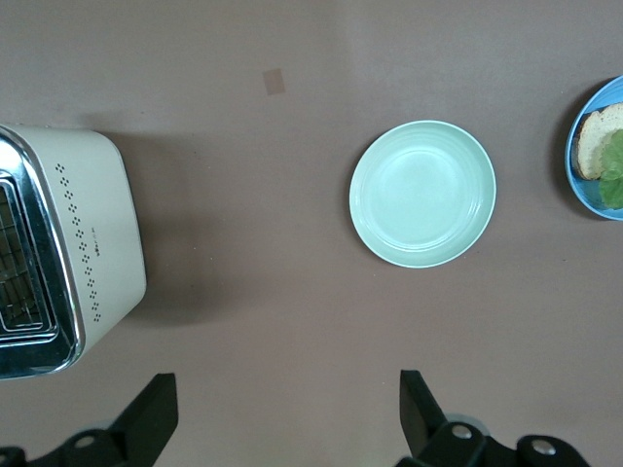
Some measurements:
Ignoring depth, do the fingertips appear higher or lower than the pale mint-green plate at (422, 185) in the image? lower
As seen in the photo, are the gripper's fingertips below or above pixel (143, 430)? above
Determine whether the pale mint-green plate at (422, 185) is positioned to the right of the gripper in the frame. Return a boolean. true
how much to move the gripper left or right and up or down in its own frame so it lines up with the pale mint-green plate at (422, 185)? 6.3 inches right; 4.0 inches up
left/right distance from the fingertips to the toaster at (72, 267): 8.9 inches left
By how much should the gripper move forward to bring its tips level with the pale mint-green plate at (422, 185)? around 14.4 inches
